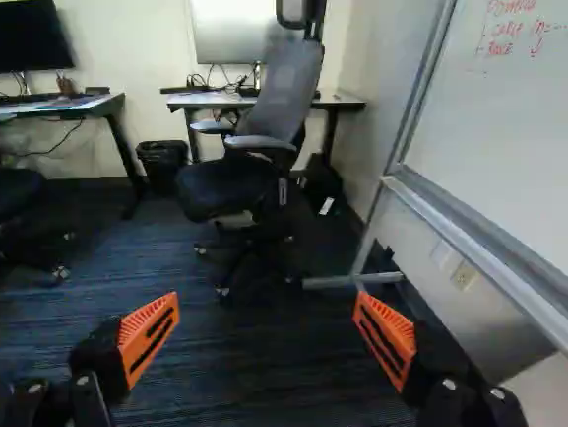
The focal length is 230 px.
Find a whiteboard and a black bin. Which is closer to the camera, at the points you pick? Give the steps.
Whiteboard: pixel (490, 141), depth ≈ 50.8 cm
Black bin: pixel (161, 157), depth ≈ 183.6 cm
Depths: 50.8 < 183.6
Closer: whiteboard
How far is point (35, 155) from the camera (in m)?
1.94
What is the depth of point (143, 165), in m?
1.89
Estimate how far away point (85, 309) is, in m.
1.17
